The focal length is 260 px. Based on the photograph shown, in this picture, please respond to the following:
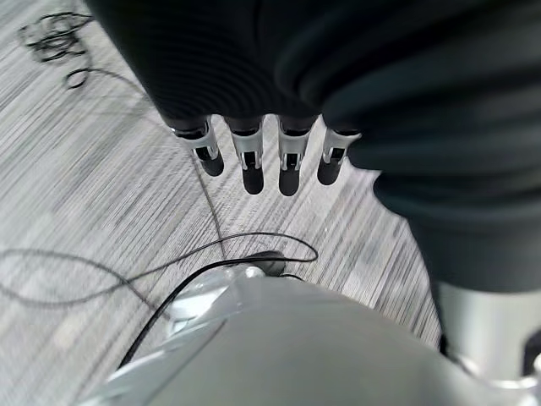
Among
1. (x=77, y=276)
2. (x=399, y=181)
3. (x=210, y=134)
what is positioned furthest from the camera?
(x=77, y=276)

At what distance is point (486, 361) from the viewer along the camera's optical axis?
10.6cm

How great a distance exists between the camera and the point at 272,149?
0.606 meters

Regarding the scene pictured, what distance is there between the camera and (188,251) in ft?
1.772

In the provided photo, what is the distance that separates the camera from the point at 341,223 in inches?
23.71

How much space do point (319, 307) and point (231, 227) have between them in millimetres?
410

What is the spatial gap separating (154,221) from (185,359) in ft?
1.380

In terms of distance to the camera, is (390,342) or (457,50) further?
(390,342)

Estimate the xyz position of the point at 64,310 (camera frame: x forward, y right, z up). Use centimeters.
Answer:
(49.5, -39.6, -17.4)

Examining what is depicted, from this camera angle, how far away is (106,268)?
51.2 centimetres

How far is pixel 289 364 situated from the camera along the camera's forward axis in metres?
0.152

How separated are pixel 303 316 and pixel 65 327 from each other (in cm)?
54.6

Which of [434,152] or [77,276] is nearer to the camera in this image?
[434,152]

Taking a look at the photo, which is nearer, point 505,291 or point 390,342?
point 505,291

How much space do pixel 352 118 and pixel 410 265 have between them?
63.3 cm

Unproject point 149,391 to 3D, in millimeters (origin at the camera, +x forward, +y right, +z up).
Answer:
(146, -70, -95)

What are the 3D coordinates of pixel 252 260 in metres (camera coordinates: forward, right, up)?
(0.556, -0.051, -0.090)

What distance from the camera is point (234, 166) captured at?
0.585 metres

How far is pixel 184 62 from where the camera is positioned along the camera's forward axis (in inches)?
2.66

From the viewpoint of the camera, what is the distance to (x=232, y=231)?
55.8cm

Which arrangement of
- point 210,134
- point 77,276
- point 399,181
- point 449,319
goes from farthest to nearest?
point 77,276 → point 210,134 → point 449,319 → point 399,181

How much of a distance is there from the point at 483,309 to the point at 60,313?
640 millimetres
